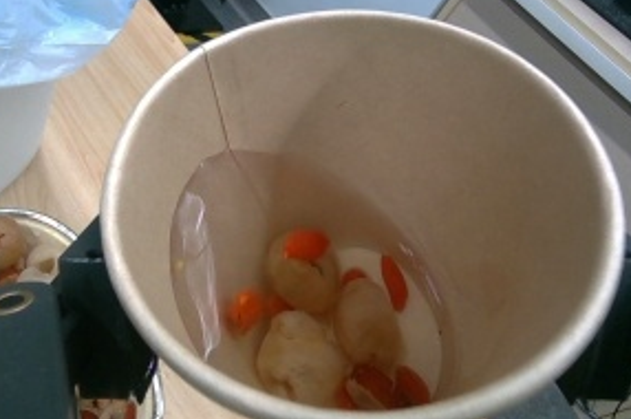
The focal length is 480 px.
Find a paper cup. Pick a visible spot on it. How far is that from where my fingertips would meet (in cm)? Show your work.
Where the fingertips would meet: pixel (332, 197), depth ~ 11.2 cm
Paper cup: pixel (376, 93), depth ~ 10.9 cm
Ahead = object depth - fingertip depth = 10.9 - 11.2 = -0.3 cm
Right of the fingertips ~ 1.0 cm
Down from the fingertips ~ -2.4 cm
Straight-line distance = sqrt(ahead**2 + right**2 + down**2) = sqrt((-0.3)**2 + 1.0**2 + (-2.4)**2) = 2.6 cm
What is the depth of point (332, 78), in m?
0.107
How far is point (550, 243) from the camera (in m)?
0.080
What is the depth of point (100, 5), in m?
0.249
